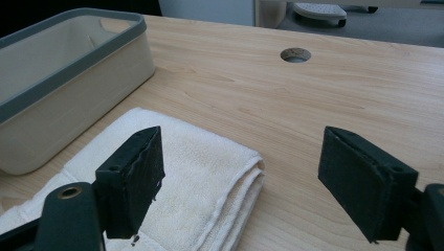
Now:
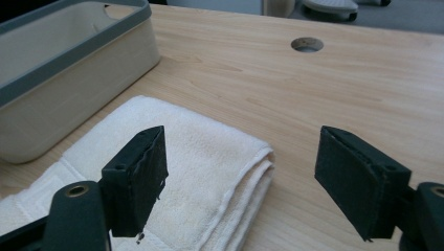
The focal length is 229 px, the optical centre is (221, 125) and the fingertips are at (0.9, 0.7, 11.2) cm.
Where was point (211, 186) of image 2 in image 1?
[205, 193]
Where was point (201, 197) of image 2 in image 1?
[196, 203]
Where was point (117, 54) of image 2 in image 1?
[114, 68]
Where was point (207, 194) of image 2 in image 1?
[202, 201]
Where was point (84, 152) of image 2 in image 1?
[85, 163]
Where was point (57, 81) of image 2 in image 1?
[56, 95]
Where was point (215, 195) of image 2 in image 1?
[209, 201]
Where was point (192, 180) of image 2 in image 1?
[187, 188]
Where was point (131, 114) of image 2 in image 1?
[129, 126]
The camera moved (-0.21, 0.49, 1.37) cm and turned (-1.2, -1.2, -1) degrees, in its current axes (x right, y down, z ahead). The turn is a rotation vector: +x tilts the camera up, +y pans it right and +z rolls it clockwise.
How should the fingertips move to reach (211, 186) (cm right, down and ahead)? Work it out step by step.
In image 1: (205, 193)
Lens distortion: small
With the camera's turn undone = (205, 193) rotated by (1.2, 1.2, 1) degrees = (209, 187)
Shift in x = 209 - 211 = -2 px, too small to triangulate
Estimated depth ~ 15.9 cm
Right of the camera = (x - centre x) * depth / focal length = (211 - 221) * 15.9 / 229 = -0.7 cm
Down from the camera = (y - centre y) * depth / focal length = (186 - 125) * 15.9 / 229 = 4.2 cm
From the fingertips = (right, down, depth) - fingertips = (-0.7, 4.2, 15.9) - (0.9, 0.7, 11.2) = (-1.6, 3.5, 4.7) cm
If I closed now, would that point be between the fingertips? no
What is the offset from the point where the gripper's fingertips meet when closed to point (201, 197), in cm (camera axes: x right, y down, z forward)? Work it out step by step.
In image 1: (196, 203)
Lens distortion: small
With the camera's turn undone = (196, 203) rotated by (1.2, 1.2, 1) degrees = (200, 197)
Shift in x = 200 - 201 = -1 px, too small to triangulate
Estimated depth ~ 15.6 cm
Right of the camera = (x - centre x) * depth / focal length = (201 - 221) * 15.6 / 229 = -1.4 cm
Down from the camera = (y - centre y) * depth / focal length = (197 - 125) * 15.6 / 229 = 4.9 cm
From the fingertips = (right, down, depth) - fingertips = (-1.4, 4.9, 15.6) - (0.9, 0.7, 11.2) = (-2.3, 4.2, 4.4) cm
If I closed now, would that point be between the fingertips? no
